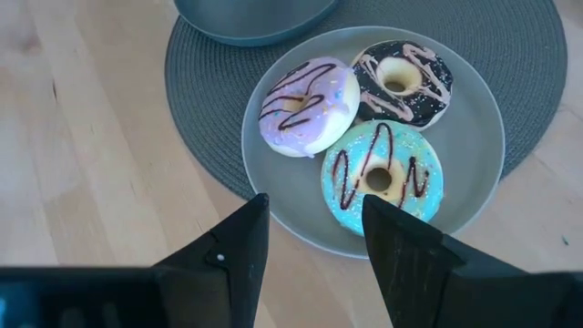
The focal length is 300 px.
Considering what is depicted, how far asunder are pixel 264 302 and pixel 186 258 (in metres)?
0.176

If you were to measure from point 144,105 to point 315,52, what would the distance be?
0.179 metres

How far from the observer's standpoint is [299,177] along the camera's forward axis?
0.240 m

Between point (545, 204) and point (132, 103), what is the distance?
0.369 meters

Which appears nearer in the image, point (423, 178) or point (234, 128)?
point (423, 178)

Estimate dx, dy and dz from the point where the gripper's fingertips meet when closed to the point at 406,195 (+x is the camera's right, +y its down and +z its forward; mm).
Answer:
(64, 1, 83)

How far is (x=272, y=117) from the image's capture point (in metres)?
0.227

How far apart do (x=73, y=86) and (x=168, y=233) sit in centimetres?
21.5

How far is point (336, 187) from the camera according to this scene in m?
0.205

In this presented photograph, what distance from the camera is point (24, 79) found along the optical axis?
342 millimetres

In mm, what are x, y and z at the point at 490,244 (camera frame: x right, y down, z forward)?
(140, 56, 207)

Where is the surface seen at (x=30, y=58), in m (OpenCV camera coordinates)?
(-0.312, -0.127, 0.353)

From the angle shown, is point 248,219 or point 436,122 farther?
point 436,122

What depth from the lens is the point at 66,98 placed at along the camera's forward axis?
1.052 ft

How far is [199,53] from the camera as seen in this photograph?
31.2cm

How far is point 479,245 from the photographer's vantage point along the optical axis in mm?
208

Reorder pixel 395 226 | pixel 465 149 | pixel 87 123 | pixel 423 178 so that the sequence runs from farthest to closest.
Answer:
1. pixel 87 123
2. pixel 465 149
3. pixel 423 178
4. pixel 395 226

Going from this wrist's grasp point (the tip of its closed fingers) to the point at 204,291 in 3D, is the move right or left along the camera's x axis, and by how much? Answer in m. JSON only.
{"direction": "left", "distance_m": 0.024}

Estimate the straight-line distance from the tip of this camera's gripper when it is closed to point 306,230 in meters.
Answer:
0.112

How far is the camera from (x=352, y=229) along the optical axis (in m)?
0.203

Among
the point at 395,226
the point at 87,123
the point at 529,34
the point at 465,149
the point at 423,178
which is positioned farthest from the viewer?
the point at 87,123

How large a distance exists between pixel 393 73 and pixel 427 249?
20.0 centimetres

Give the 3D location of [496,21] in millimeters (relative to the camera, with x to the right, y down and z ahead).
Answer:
(188, -131, 269)

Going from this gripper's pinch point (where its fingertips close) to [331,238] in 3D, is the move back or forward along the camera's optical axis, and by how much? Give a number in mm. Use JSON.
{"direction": "forward", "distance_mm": 105}

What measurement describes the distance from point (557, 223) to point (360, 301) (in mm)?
148

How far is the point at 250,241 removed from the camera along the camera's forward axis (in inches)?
2.90

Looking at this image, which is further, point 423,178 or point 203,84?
point 203,84
